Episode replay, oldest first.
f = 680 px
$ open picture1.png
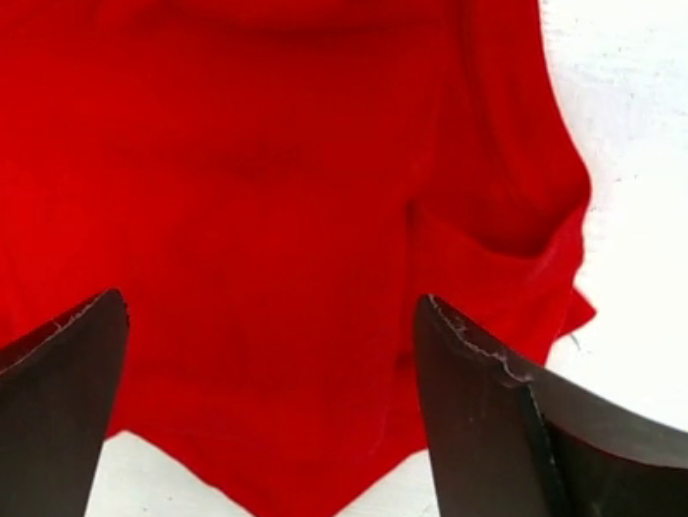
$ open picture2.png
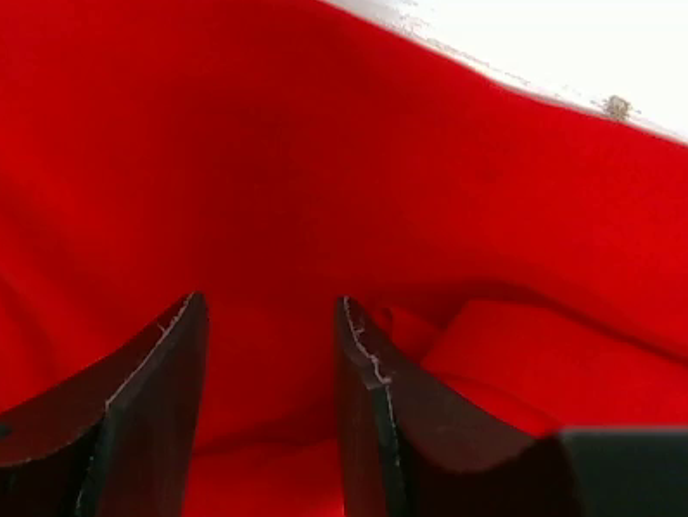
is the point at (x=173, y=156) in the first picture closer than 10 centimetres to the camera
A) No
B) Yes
A
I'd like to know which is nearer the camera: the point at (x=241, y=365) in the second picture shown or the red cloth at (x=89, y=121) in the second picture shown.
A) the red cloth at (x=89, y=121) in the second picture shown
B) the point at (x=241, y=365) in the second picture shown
A
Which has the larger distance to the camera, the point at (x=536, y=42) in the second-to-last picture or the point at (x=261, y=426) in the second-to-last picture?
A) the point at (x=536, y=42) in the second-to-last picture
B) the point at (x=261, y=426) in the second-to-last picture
B
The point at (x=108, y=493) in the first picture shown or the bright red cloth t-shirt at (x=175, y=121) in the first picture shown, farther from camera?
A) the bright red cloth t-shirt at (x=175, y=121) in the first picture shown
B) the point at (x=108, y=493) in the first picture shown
B
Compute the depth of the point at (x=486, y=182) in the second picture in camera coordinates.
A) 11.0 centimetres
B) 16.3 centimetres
B
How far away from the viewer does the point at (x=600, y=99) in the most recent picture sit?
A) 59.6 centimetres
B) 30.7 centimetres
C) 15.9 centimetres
C
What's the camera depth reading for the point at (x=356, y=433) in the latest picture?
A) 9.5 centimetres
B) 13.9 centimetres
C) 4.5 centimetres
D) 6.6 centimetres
A
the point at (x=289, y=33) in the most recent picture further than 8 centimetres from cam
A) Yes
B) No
A
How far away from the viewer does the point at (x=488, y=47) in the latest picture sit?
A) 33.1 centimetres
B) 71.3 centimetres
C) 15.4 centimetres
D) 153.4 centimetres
C
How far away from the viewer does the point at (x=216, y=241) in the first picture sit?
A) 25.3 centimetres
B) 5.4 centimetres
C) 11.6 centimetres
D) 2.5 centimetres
A
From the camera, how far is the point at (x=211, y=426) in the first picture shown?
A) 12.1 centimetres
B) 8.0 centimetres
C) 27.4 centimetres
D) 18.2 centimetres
C
